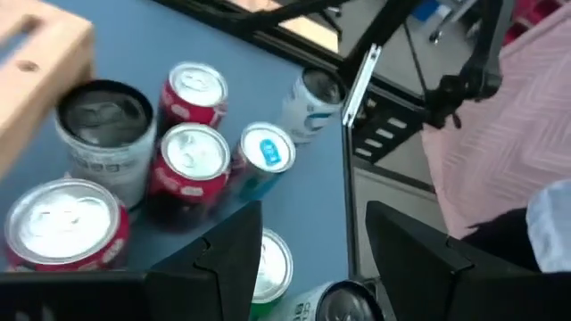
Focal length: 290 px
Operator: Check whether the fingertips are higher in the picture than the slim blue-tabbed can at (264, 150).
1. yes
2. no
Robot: 2.
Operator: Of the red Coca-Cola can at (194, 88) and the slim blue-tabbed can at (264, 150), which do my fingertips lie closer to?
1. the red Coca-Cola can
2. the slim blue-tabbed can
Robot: 2.
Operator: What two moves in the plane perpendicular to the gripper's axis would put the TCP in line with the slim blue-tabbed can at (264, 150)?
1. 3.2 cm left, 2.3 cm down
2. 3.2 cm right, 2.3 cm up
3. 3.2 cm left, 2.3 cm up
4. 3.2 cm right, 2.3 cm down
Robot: 1.
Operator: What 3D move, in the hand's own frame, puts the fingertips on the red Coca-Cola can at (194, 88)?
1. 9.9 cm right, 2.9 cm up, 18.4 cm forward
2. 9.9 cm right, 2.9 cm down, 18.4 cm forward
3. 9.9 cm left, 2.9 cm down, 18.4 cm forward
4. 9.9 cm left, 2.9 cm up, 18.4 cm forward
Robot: 4.
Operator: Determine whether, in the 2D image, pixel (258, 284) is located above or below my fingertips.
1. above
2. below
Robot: 2.
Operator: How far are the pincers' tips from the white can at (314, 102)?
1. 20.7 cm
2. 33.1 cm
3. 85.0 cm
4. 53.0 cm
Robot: 1.
